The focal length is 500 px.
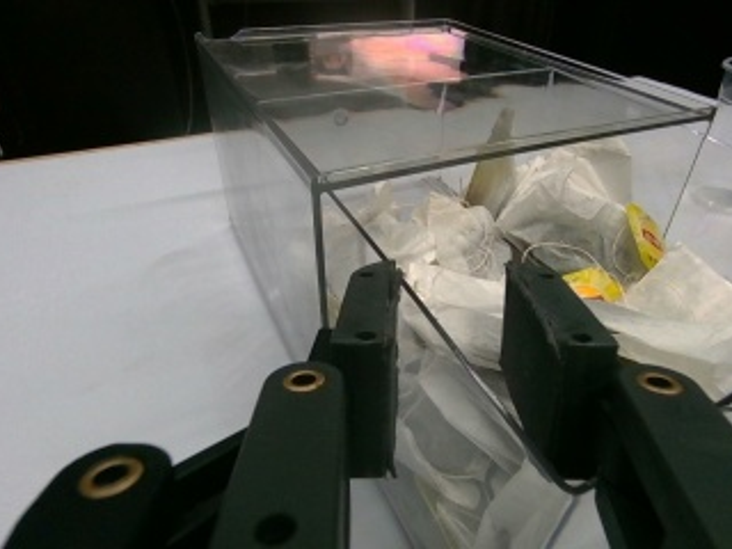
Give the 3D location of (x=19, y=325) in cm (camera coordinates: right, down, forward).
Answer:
(-16.5, 2.5, 24.9)

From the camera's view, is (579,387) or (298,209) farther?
(298,209)

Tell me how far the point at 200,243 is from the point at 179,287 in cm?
4.2

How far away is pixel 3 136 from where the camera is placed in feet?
5.265

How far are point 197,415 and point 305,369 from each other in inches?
6.04

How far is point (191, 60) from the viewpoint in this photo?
1721 mm

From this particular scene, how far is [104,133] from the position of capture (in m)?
1.660

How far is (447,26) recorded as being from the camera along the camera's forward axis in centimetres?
29.9

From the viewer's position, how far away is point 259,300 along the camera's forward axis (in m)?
0.263

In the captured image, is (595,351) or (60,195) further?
(60,195)

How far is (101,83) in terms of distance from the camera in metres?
1.571

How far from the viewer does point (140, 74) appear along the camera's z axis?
5.093ft

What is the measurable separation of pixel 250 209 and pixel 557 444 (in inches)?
7.28

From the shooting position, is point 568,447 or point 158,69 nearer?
point 568,447

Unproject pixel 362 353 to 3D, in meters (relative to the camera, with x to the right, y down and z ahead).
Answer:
(0.000, 0.012, 0.073)

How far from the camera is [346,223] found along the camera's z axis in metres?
0.113

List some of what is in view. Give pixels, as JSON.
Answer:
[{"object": "box", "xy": [284, 172]}]

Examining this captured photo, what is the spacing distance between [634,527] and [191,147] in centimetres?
43.1
